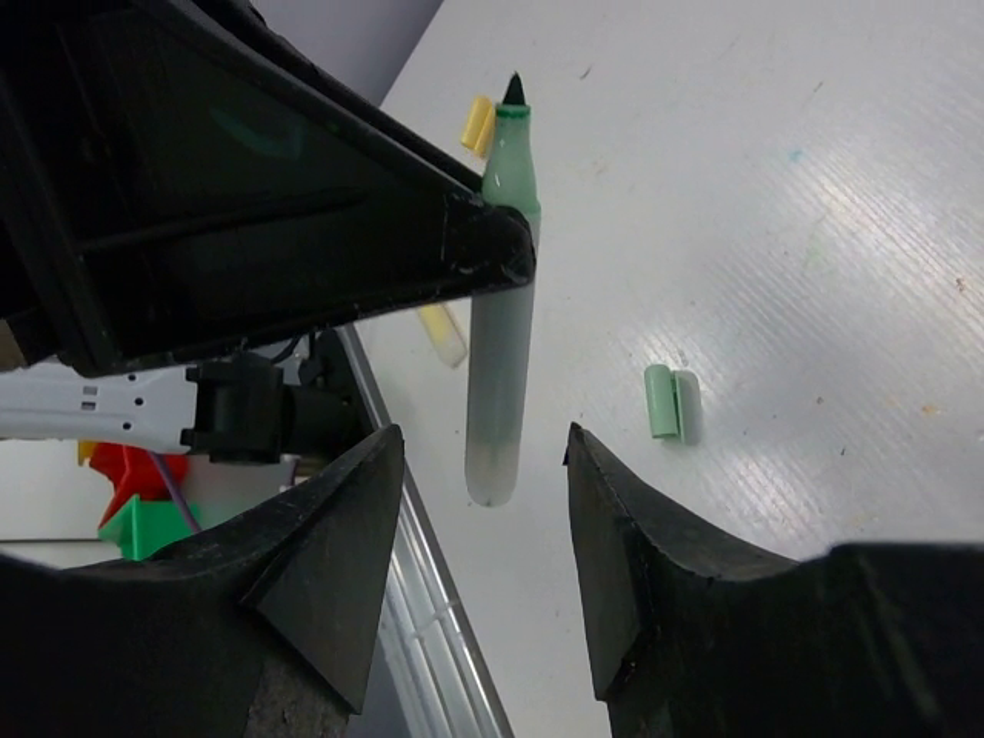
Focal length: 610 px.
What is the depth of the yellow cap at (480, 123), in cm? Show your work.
Physical size: about 4.3 cm
Opposite edges: (472, 151), (488, 98)
Apparent size = sqrt((488 - 472)^2 + (151 - 98)^2) = 55 px
Depth = focal length * physical size / apparent size = 610 * 4.3 / 55 = 47.7 cm
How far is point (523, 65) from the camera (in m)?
0.473
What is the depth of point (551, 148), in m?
0.438
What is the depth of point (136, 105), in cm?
10.4
